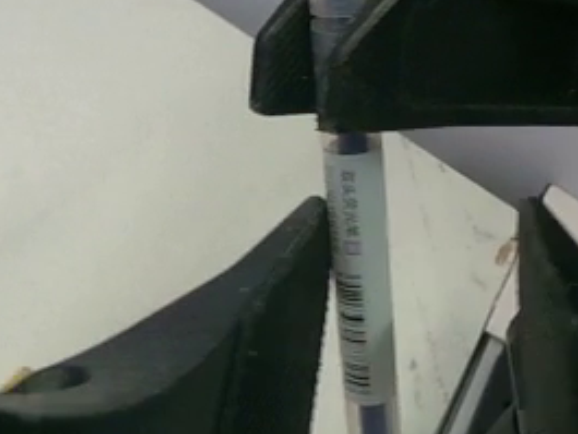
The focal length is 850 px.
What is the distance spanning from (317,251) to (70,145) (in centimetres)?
47.8

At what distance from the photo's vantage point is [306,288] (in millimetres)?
121

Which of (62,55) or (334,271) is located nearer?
(334,271)

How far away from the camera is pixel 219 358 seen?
0.084 metres

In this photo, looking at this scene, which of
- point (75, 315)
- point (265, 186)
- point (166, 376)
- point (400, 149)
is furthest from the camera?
point (400, 149)

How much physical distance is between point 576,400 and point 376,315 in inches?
2.58

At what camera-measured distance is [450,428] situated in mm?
523

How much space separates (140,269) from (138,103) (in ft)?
0.480

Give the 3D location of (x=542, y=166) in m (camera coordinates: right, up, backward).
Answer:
(0.216, 0.042, -0.708)

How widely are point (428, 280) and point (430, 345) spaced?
0.055 metres

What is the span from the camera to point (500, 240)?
2.160 ft

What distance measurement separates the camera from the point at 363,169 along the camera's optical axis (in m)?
0.133

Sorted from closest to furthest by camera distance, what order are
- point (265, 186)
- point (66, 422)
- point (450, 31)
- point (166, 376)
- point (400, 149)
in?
point (66, 422)
point (166, 376)
point (450, 31)
point (265, 186)
point (400, 149)

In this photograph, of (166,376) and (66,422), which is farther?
(166,376)

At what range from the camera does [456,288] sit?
1.993 feet

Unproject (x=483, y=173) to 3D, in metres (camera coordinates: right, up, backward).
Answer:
(0.170, 0.037, -0.734)

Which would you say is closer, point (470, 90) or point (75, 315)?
point (470, 90)

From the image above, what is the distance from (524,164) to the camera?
715 mm

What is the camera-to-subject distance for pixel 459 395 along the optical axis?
548mm

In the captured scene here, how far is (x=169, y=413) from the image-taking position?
0.072 m

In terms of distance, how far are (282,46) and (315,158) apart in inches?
20.58

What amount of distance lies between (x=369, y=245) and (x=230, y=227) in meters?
0.441

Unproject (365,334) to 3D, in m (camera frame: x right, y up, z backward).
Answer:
(0.013, -0.019, -0.145)
